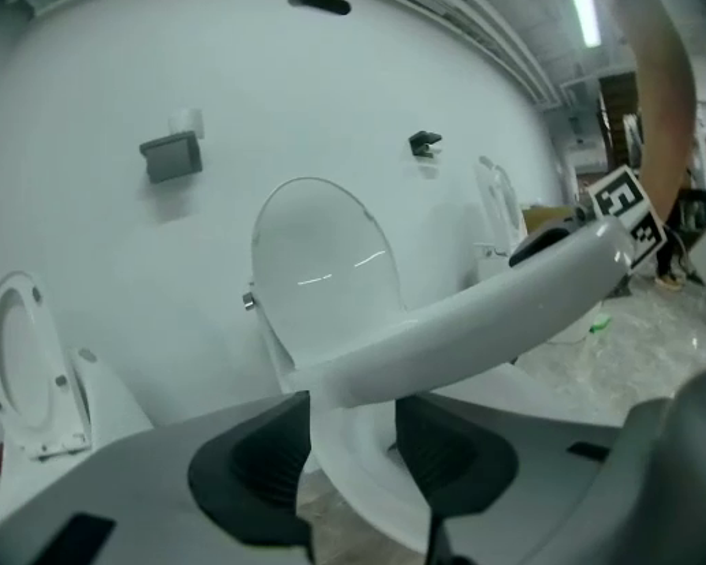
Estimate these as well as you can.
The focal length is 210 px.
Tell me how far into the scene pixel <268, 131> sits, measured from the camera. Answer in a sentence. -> The camera sees pixel <268, 131> at a depth of 64.9 cm.
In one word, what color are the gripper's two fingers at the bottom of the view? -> Black
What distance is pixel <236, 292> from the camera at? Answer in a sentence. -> In camera coordinates, pixel <236, 292> has a depth of 65.1 cm.
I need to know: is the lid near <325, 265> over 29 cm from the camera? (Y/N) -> Y
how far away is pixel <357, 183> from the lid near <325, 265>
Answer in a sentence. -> The straight-line distance between the lid near <325, 265> and pixel <357, 183> is 53.2 cm.
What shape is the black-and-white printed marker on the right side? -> The marker is on a flat, rectangular card.
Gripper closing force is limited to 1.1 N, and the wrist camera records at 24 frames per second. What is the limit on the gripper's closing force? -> 1.1 N
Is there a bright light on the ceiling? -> Yes, a long white light is on at the upper right.
